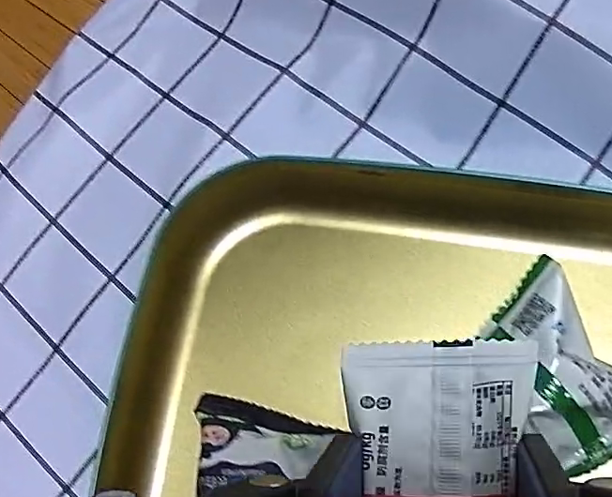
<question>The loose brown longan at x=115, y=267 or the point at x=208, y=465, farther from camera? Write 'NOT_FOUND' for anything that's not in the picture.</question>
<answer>NOT_FOUND</answer>
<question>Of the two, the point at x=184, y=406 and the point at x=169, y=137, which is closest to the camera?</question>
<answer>It looks like the point at x=184, y=406 is nearer.</answer>
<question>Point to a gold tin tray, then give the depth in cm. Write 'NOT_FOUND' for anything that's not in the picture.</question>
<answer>x=268, y=258, 24.9 cm</answer>
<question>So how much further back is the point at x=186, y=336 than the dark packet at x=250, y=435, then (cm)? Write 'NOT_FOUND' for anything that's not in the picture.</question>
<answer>Looks like 3.7 cm.</answer>
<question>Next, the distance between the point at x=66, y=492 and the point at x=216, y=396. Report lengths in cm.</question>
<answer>My estimate is 7.0 cm.</answer>
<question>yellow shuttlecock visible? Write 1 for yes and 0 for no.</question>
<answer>0</answer>
